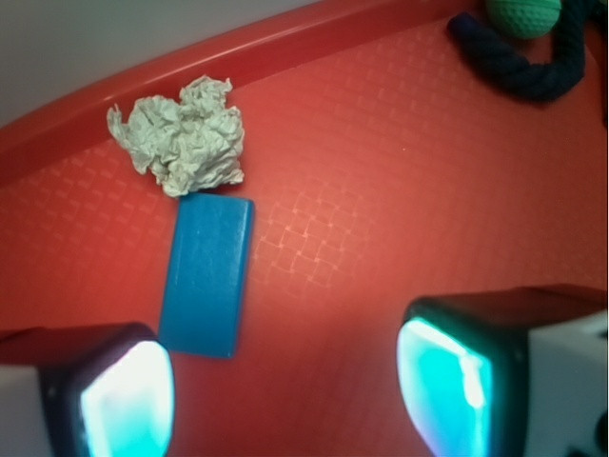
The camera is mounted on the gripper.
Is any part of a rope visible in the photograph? Yes, a dark rope
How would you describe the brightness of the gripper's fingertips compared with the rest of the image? Much brighter, glowing and overexposed
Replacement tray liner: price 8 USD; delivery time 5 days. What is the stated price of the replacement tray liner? The stated price of the replacement tray liner is 8 USD.
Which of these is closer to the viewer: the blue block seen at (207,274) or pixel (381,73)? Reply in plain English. The blue block seen at (207,274), by the look of it.
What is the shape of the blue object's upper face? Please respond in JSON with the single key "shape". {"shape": "rectangular"}
